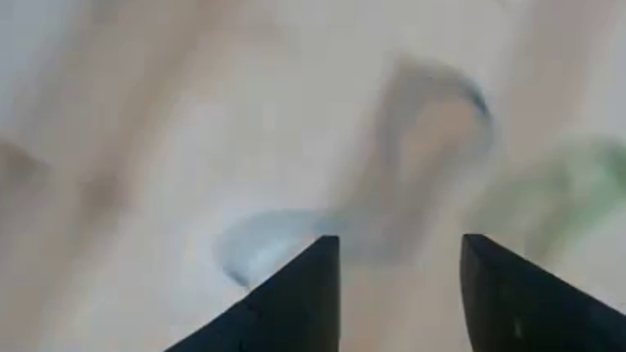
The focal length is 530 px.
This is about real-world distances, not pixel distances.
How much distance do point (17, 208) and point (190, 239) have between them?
0.090m

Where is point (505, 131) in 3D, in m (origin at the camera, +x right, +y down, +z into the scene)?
(0.091, -0.021, 0.244)

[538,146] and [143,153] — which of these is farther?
[143,153]

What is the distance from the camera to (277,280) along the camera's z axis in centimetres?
8.3

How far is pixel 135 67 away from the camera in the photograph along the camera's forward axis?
28.1 centimetres

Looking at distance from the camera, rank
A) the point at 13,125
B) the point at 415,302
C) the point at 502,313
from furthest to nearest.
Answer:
the point at 13,125
the point at 415,302
the point at 502,313

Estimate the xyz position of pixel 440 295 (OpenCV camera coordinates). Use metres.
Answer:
(0.056, 0.052, 0.230)

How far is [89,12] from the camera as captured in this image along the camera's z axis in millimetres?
294

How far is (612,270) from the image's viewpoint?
22.1 cm

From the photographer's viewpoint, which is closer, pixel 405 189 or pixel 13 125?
pixel 405 189

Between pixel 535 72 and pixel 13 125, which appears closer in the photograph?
pixel 535 72

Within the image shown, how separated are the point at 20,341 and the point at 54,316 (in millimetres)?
18

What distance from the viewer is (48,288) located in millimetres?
258

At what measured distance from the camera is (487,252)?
94mm

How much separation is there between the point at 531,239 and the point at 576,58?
0.306 feet

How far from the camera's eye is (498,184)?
0.238 metres

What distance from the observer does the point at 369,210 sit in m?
0.244

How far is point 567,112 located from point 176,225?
0.193 m

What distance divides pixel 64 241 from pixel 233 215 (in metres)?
0.082

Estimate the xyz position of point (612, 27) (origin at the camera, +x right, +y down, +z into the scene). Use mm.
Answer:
(148, -74, 249)

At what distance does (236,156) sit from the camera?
261 millimetres

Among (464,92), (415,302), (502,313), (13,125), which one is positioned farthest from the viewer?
(13,125)

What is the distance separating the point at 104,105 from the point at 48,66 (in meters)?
0.041
